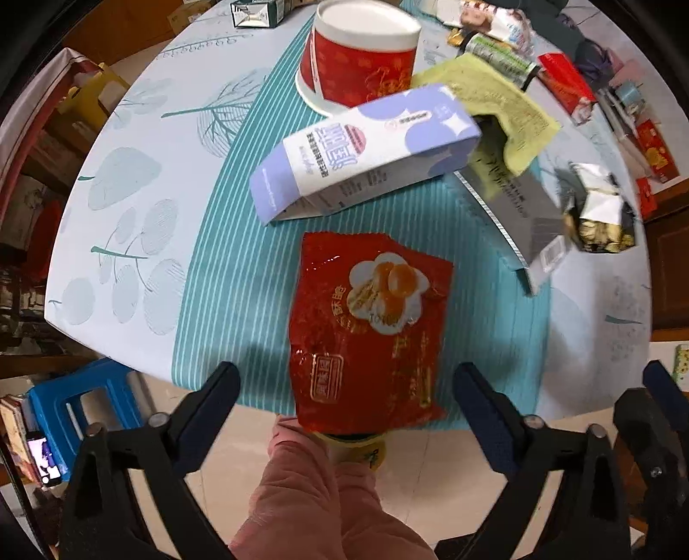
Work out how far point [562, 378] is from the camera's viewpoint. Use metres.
0.121 m.
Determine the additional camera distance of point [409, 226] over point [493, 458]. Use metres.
Around 0.059 m deeper.
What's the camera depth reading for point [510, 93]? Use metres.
Point [510, 93] sits about 0.122 m away.
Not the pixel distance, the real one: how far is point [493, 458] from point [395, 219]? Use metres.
That's roughly 0.113 m.
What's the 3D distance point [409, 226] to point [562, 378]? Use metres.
About 0.140 m apart.
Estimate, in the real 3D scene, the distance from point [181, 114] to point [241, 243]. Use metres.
Approximately 0.121 m.
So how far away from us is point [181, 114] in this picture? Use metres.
Maybe 0.129 m.
